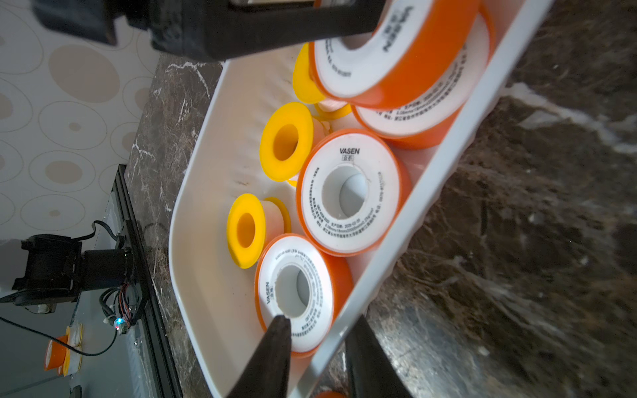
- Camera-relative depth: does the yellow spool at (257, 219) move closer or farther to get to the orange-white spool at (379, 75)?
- Closer
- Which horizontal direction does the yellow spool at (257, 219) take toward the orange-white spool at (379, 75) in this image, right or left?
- Right
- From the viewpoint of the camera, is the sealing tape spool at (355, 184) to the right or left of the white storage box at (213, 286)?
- Right
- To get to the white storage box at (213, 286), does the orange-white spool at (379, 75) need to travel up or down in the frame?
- Down
